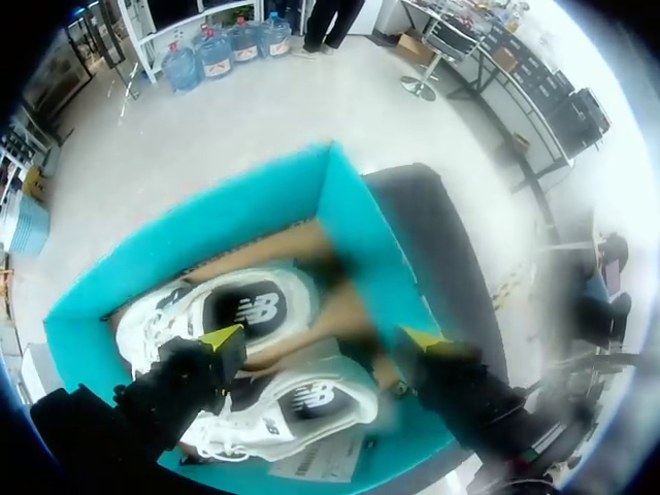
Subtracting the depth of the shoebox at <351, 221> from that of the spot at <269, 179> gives -1.4 in.
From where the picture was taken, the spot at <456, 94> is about 59.1 in away.
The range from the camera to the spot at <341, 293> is 10.9 in.
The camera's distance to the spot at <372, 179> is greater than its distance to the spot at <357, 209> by 6.0 in.
